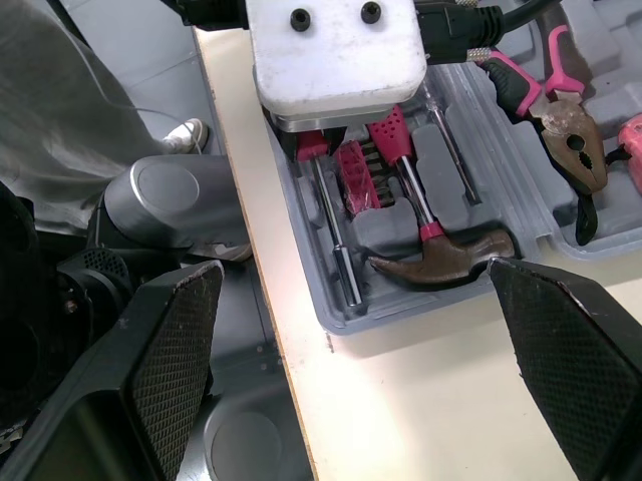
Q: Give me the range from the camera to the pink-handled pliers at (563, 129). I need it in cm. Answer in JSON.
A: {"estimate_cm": 21.1}
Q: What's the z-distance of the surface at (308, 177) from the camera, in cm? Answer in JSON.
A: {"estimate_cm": 24.8}
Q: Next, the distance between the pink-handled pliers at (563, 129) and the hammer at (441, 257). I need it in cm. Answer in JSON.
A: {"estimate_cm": 9.5}
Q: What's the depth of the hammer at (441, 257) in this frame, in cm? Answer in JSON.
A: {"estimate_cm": 20.9}
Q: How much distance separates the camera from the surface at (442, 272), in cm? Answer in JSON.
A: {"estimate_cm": 20.7}
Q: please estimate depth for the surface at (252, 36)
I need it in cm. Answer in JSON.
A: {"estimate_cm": 10.8}
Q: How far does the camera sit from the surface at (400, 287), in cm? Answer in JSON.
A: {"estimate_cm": 21.4}
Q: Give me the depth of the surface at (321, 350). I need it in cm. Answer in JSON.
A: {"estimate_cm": 22.2}
